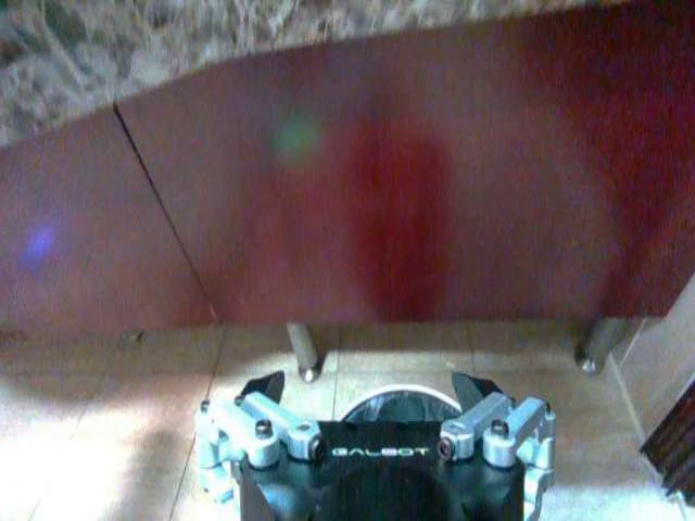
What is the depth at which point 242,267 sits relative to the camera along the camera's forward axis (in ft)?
1.85

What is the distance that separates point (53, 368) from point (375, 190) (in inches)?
37.80

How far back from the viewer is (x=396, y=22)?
0.32m

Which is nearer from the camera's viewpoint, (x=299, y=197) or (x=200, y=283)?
(x=299, y=197)

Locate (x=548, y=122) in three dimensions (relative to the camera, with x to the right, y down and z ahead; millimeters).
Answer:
(222, -122, 394)

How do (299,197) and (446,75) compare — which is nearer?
(446,75)

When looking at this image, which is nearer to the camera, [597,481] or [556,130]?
[556,130]

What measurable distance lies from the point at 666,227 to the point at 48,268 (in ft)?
3.09

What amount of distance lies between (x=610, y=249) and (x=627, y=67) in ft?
0.69

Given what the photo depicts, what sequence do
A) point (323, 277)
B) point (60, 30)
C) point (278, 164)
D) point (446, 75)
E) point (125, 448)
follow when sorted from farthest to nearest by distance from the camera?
point (125, 448), point (323, 277), point (278, 164), point (446, 75), point (60, 30)

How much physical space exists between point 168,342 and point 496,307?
0.79m

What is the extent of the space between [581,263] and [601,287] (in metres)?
0.06

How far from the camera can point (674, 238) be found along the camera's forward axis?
47.4 cm

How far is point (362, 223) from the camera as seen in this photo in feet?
1.62

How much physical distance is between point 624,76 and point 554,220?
151 mm

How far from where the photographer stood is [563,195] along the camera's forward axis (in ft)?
1.47

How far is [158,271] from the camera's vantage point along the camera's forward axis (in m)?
0.58

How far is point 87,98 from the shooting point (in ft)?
1.01

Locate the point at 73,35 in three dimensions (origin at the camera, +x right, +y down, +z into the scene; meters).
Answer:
(-0.221, -0.139, 0.281)

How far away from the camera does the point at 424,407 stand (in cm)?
48.5

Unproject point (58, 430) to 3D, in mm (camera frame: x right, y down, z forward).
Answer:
(-675, 282, 813)

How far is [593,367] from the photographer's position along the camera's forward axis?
2.297 feet

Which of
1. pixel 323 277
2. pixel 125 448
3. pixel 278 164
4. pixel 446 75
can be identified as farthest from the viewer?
pixel 125 448
